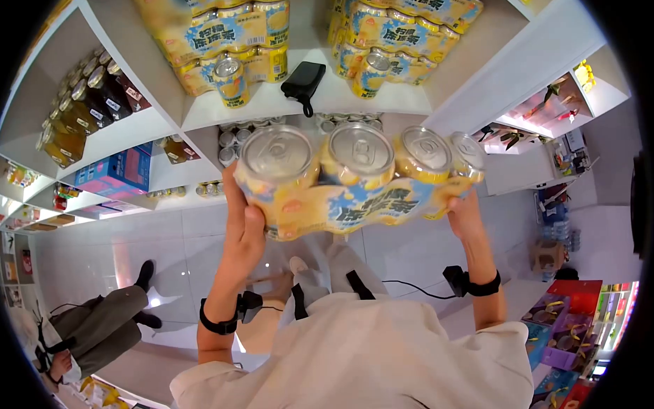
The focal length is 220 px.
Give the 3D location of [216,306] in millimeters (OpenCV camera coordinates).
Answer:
(-143, 133, 231)

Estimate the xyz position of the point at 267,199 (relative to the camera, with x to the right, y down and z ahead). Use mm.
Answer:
(-41, -4, 147)

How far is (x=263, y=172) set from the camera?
0.14 m

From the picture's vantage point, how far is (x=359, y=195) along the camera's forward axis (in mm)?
166

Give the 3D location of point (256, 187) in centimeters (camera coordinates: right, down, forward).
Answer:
(-4.9, -1.2, 14.3)

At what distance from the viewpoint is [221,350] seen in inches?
10.70

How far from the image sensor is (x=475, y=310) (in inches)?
11.62

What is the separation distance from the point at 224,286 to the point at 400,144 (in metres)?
0.24

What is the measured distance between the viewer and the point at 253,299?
29.9 centimetres

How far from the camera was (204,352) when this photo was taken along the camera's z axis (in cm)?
25.6

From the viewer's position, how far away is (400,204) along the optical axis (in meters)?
0.21

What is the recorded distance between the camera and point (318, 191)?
0.16 metres

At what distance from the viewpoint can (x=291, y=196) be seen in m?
0.15
